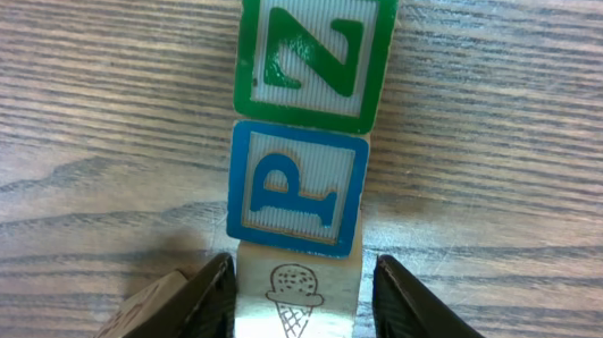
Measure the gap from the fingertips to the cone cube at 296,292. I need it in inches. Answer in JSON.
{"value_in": 0.2}
